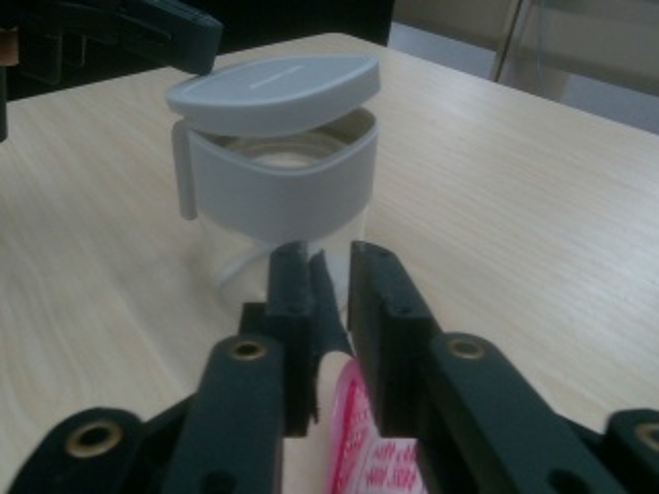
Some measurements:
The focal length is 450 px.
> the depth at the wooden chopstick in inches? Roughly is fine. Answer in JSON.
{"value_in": null}
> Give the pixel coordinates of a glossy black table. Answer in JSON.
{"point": null}
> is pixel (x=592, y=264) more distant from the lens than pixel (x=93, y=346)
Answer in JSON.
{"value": true}
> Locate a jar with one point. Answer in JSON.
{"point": [285, 186]}
